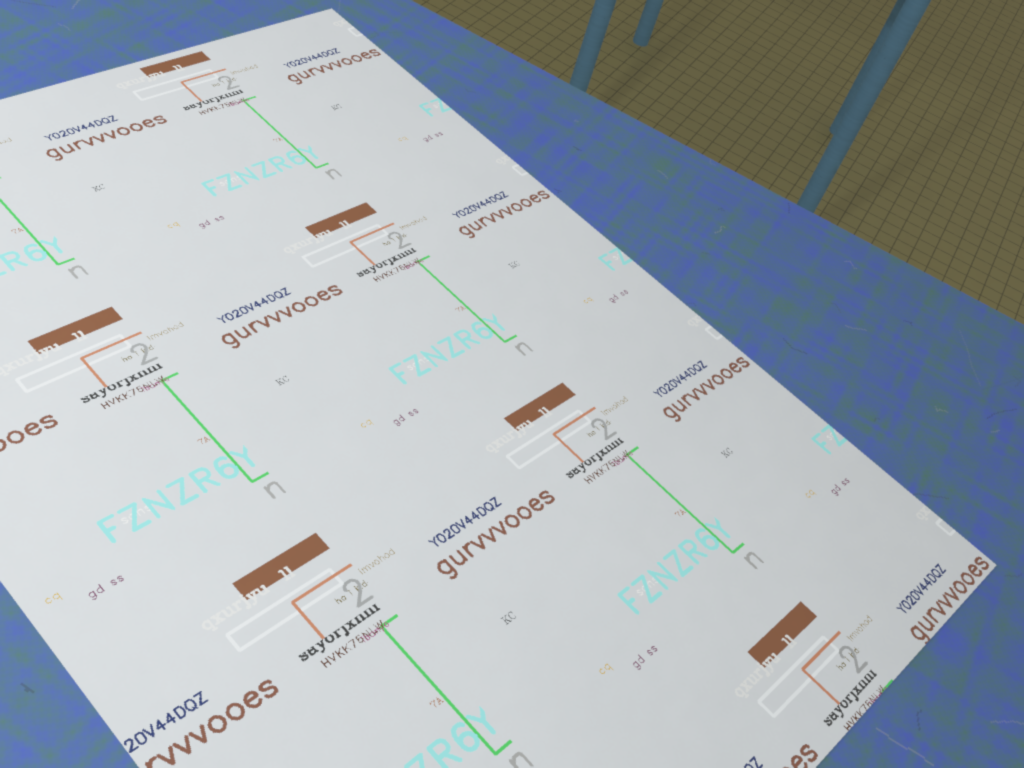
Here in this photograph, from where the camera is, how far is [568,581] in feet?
0.932

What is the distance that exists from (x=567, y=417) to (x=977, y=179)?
1.901 m

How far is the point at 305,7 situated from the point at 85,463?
219mm

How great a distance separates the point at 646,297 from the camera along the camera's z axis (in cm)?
36.1

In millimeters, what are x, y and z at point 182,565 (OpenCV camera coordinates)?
(-75, 41, 263)

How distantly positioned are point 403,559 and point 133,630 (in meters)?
0.063

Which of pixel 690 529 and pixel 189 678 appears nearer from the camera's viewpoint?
pixel 189 678

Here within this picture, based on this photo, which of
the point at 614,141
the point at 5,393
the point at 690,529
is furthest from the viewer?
the point at 614,141

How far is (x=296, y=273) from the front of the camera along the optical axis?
33.3 centimetres

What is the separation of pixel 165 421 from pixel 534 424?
0.097 m

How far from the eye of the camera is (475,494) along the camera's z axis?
295 millimetres

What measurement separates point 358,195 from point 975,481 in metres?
0.206

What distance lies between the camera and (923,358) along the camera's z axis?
0.374m

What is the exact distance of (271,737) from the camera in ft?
0.791

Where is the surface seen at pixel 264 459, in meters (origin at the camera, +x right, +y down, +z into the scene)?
(-0.062, 0.019, 0.287)

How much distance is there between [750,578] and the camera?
0.298 m

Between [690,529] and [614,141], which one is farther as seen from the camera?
[614,141]

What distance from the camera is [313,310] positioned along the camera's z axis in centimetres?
32.5

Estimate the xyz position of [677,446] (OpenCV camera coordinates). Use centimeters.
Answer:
(4.6, 1.7, 32.3)

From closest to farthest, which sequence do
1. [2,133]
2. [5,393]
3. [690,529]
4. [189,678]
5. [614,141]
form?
[189,678], [5,393], [690,529], [2,133], [614,141]

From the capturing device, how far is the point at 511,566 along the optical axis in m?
0.283

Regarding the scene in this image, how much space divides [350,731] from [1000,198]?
1.986 m
